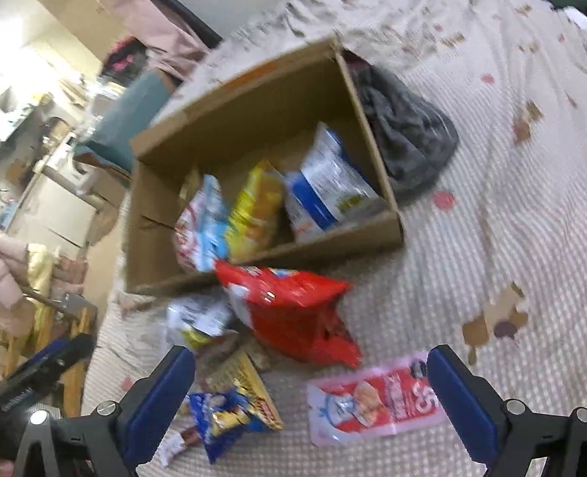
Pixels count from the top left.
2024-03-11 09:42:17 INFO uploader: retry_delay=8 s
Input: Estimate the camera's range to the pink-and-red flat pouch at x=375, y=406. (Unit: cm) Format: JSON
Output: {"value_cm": 18.1}
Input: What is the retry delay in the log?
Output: 8 s
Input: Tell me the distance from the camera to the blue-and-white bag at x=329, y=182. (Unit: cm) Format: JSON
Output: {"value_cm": 25.0}
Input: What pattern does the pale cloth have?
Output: It has small dark marks all over, with scattered brown and pinkish-red shapes.
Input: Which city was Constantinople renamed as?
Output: Constantinople became known as Istanbul.
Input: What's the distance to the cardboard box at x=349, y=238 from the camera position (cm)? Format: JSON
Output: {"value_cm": 20.0}
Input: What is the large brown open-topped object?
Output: a cardboard box
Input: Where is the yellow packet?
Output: inside the cardboard box
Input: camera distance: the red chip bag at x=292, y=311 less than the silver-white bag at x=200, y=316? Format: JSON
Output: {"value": true}
